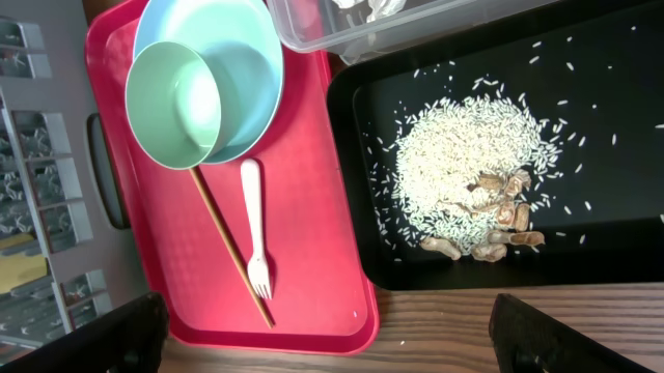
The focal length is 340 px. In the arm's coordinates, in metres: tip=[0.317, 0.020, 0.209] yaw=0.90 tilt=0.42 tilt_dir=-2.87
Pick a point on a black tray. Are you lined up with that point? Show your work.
Black tray: at (618, 181)
Where the gripper would land: (413, 183)
Gap right in the image ≈ 0.145 m
Gap up in the image ≈ 0.010 m
Image right, in the arm's axes = (cos(yaw), sin(yaw)) = (cos(0.90), sin(0.90)) = (0.622, 0.783)
Image up, in the arm's axes = (-sin(yaw), cos(yaw)) = (-0.783, 0.622)
Move = gap right * image right + gap up * image up = 0.145 * (0.622, 0.783) + 0.010 * (-0.783, 0.622) = (0.082, 0.120) m
Goal = tip + move = (0.317, 0.020) + (0.082, 0.120) = (0.399, 0.140) m
Length of the move = sqrt(0.082^2 + 0.120^2) = 0.145 m
Lined up (within 0.02 m)? 0.145 >= 0.02, so no
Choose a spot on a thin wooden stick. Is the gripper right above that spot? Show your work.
Thin wooden stick: at (233, 250)
Where the gripper would land: (413, 183)
Gap right in the image ≈ -0.196 m
Gap up in the image ≈ -0.091 m
Image right, in the arm's axes = (cos(yaw), sin(yaw)) = (cos(0.90), sin(0.90)) = (0.622, 0.783)
Image up, in the arm's axes = (-sin(yaw), cos(yaw)) = (-0.783, 0.622)
Move = gap right * image right + gap up * image up = -0.196 * (0.622, 0.783) + (-0.091) * (-0.783, 0.622) = (-0.051, -0.210) m
Goal = tip + move = (0.317, 0.020) + (-0.051, -0.210) = (0.266, -0.190) m
Length of the move = sqrt((-0.051)^2 + (-0.210)^2) = 0.216 m
Lined up (within 0.02 m)? 0.216 >= 0.02, so no
